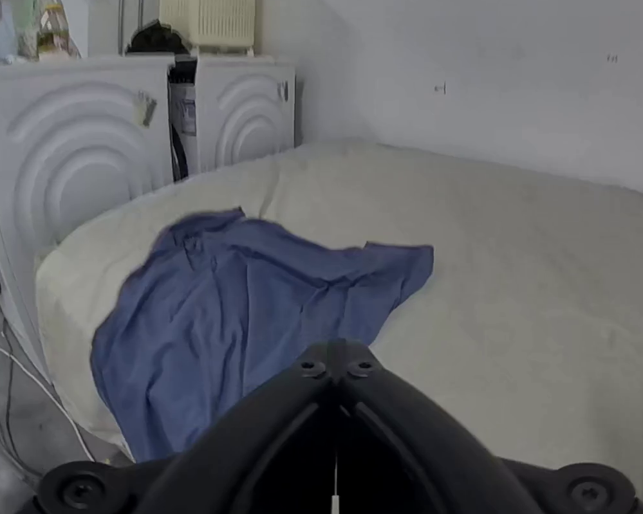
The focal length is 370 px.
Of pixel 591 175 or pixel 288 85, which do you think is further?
pixel 288 85

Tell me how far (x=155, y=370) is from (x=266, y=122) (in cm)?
112.3

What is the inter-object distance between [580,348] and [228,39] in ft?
5.076

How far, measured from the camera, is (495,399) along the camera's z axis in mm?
333

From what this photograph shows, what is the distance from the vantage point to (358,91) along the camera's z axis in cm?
142.2

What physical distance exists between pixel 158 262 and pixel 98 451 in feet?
1.843

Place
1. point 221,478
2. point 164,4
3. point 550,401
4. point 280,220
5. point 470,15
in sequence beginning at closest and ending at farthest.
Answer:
1. point 221,478
2. point 550,401
3. point 280,220
4. point 470,15
5. point 164,4

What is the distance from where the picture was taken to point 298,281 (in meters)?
0.512

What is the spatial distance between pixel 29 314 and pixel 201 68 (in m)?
0.845

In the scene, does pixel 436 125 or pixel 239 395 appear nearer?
pixel 239 395

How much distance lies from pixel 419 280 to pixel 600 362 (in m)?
0.274

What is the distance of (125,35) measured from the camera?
56.84 inches

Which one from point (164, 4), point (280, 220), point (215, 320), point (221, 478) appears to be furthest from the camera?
point (164, 4)

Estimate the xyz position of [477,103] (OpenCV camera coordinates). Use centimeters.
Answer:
(58.5, -55.4, 119.3)

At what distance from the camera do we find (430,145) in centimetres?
135.4

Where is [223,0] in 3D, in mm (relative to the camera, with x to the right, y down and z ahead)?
(-417, -1018, 1191)

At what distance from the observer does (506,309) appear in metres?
0.457

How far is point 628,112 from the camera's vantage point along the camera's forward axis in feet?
2.982

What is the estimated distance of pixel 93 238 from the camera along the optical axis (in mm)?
610

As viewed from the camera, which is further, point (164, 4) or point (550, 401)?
point (164, 4)

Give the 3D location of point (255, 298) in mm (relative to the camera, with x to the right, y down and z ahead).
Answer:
(-86, 56, 476)

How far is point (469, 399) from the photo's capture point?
1.101 ft

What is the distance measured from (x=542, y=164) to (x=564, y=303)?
930 millimetres
